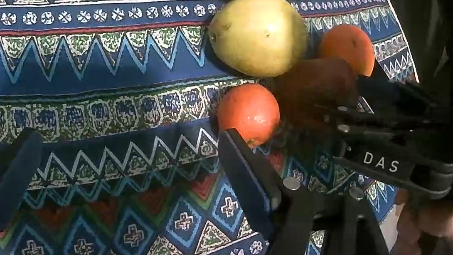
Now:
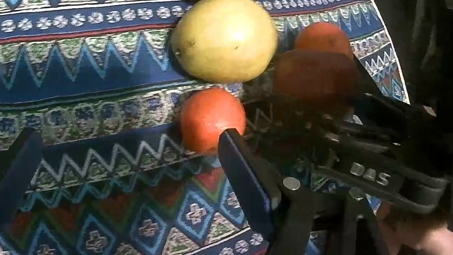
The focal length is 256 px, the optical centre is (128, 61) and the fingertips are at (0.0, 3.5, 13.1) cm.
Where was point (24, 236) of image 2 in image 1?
[61, 230]
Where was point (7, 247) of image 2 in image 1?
[42, 242]
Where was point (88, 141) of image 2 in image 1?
[129, 134]
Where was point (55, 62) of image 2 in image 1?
[96, 55]
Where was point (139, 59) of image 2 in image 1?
[178, 55]
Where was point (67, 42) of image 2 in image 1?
[107, 36]
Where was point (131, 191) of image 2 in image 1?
[169, 184]
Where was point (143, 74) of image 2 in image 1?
[182, 69]
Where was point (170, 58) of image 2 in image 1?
[207, 55]
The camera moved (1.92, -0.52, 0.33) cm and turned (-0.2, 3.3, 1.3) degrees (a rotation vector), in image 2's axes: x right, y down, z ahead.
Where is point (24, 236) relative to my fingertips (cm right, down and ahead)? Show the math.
Match in image 1: (61, 230)
Lens distortion: too large to triangulate
Depth ≈ 12.5 cm
Right of the camera ≈ -6.7 cm
Down from the camera ≈ 11.2 cm
Offset = (right, down, depth) − fingertips = (-6.7, 11.2, 12.5) − (0.0, 3.5, 13.1) = (-6.7, 7.7, -0.6) cm
Between the fingers? no
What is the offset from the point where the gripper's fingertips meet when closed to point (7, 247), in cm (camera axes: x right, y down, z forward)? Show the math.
Match in image 1: (42, 242)
Lens distortion: too large to triangulate
Depth ≈ 11.8 cm
Right of the camera ≈ -7.8 cm
Down from the camera ≈ 12.0 cm
Offset = (right, down, depth) − fingertips = (-7.8, 12.0, 11.8) − (0.0, 3.5, 13.1) = (-7.8, 8.5, -1.3) cm
Between the fingers? no
